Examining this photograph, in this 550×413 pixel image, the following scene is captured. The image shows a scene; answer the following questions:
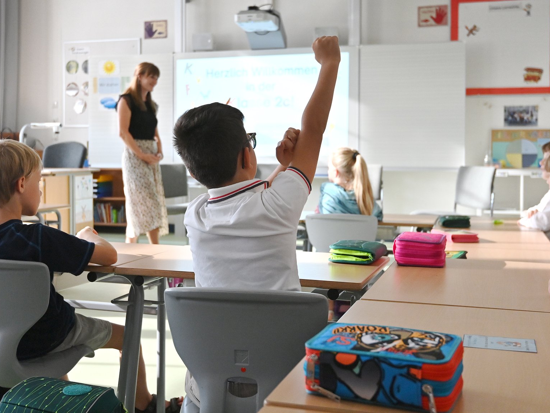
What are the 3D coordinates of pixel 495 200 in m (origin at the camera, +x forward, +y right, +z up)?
(6.57, 2.35, 0.07)

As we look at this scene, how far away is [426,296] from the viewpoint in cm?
145

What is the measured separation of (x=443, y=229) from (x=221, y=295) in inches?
81.1

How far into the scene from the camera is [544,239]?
2668 mm

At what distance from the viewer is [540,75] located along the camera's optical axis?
6.30 meters

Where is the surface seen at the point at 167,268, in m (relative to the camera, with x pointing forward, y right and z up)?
(1.88, -0.34, -0.20)

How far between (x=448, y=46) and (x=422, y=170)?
1.27 metres

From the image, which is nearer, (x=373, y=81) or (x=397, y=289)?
(x=397, y=289)

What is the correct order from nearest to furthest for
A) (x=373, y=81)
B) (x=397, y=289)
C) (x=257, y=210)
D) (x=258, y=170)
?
(x=257, y=210)
(x=397, y=289)
(x=258, y=170)
(x=373, y=81)

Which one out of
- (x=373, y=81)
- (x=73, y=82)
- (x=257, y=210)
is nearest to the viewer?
(x=257, y=210)

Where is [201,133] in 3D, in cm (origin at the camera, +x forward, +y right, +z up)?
(136, -16, 16)

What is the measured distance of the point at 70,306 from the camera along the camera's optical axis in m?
1.86

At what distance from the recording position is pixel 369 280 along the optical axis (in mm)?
1776

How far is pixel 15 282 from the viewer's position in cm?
159

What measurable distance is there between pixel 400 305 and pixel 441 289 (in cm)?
25

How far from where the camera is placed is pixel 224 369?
46.6 inches

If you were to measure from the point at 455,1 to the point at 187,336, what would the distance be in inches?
241

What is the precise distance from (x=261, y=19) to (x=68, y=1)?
9.79 ft

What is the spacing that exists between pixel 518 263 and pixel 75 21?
22.7 feet

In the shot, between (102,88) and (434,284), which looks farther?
(102,88)

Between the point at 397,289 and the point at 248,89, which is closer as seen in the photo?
the point at 397,289

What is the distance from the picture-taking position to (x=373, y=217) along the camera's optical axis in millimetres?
3018

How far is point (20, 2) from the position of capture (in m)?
7.71
